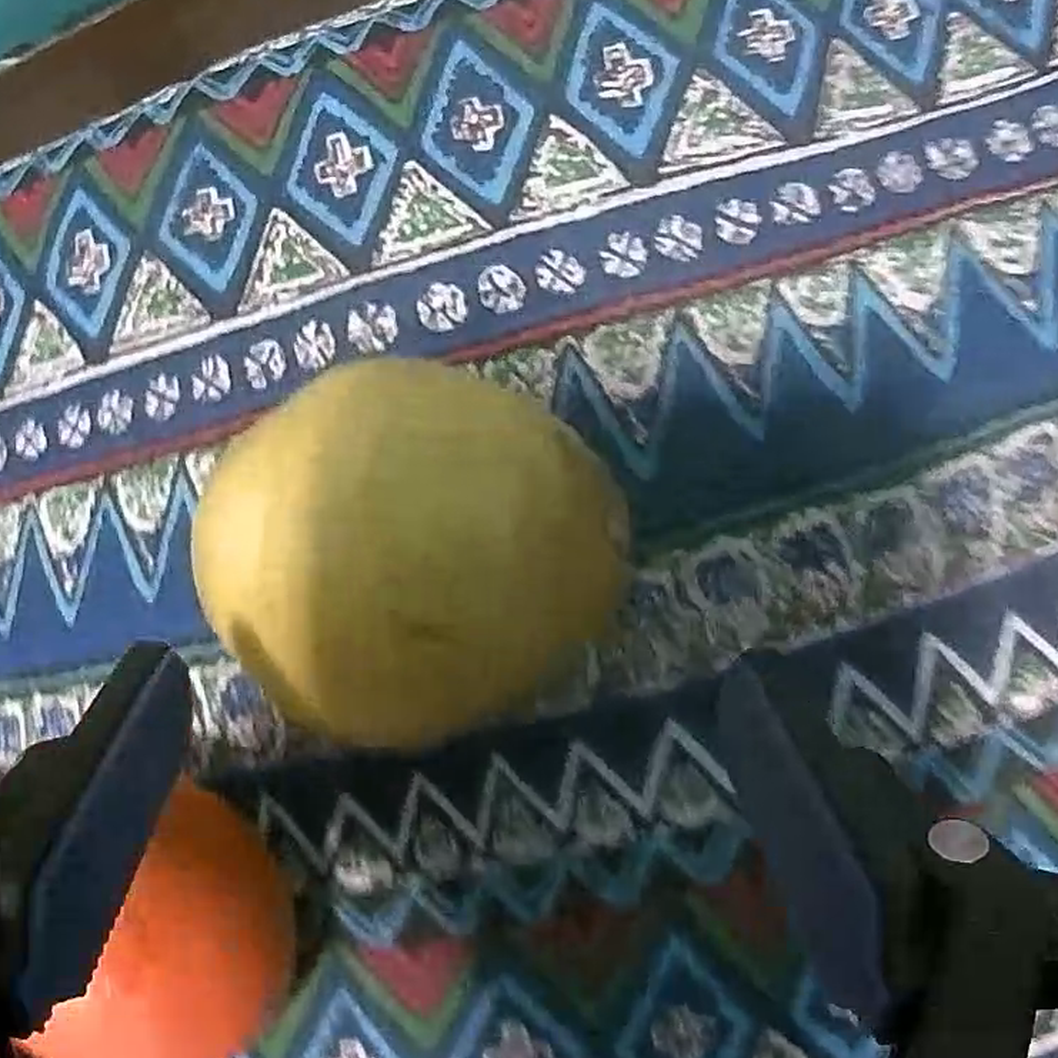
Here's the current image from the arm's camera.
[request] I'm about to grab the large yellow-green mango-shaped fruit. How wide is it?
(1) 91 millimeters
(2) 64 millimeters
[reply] 2
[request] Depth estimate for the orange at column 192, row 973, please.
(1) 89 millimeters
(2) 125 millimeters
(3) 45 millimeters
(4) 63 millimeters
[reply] 2
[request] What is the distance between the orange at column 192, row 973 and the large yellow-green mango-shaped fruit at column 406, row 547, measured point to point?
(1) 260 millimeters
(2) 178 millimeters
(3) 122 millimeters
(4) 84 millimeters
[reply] 4
